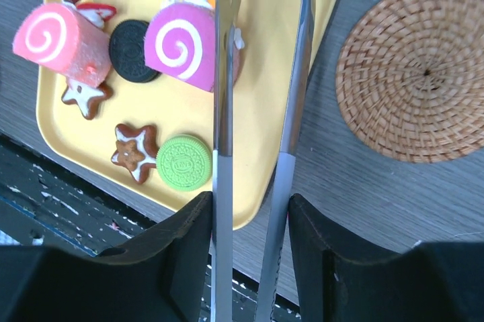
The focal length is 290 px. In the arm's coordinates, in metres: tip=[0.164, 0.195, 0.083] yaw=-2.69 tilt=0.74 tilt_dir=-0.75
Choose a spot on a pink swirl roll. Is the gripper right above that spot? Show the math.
Pink swirl roll: at (60, 41)
Going straight down, the gripper lands at: (249, 199)
Gap right in the image: about -0.148 m
Gap up in the image: about 0.092 m
Image right, in the arm's axes = (cos(yaw), sin(yaw)) = (cos(-2.69), sin(-2.69)) = (-0.900, -0.436)
Image up, in the arm's axes = (-sin(yaw), cos(yaw)) = (0.436, -0.900)
Move = gap right * image right + gap up * image up = -0.148 * (-0.900, -0.436) + 0.092 * (0.436, -0.900) = (0.173, -0.018) m
New position = tip + move = (0.164, 0.195) + (0.173, -0.018) = (0.337, 0.177) m
Length of the move = sqrt(0.173^2 + (-0.018)^2) = 0.174 m
Lined up (within 0.02 m)? 0.174 >= 0.02, so no
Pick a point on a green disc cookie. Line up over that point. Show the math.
Green disc cookie: at (184, 154)
Going straight down, the gripper lands at: (249, 199)
Gap right in the image: about -0.073 m
Gap up in the image: about 0.011 m
Image right, in the arm's axes = (cos(yaw), sin(yaw)) = (cos(-2.69), sin(-2.69)) = (-0.900, -0.436)
Image up, in the arm's axes = (-sin(yaw), cos(yaw)) = (0.436, -0.900)
Move = gap right * image right + gap up * image up = -0.073 * (-0.900, -0.436) + 0.011 * (0.436, -0.900) = (0.070, 0.022) m
New position = tip + move = (0.164, 0.195) + (0.070, 0.022) = (0.234, 0.217) m
Length of the move = sqrt(0.070^2 + 0.022^2) = 0.073 m
Lined up before the move (within 0.02 m)? 0.073 >= 0.02, so no
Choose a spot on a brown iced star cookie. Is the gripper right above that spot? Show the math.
Brown iced star cookie: at (136, 147)
Going straight down, the gripper lands at: (249, 199)
Gap right in the image: about -0.115 m
Gap up in the image: about 0.016 m
Image right, in the arm's axes = (cos(yaw), sin(yaw)) = (cos(-2.69), sin(-2.69)) = (-0.900, -0.436)
Image up, in the arm's axes = (-sin(yaw), cos(yaw)) = (0.436, -0.900)
Move = gap right * image right + gap up * image up = -0.115 * (-0.900, -0.436) + 0.016 * (0.436, -0.900) = (0.110, 0.036) m
New position = tip + move = (0.164, 0.195) + (0.110, 0.036) = (0.274, 0.231) m
Length of the move = sqrt(0.110^2 + 0.036^2) = 0.116 m
Lined up (within 0.02 m)? 0.116 >= 0.02, so no
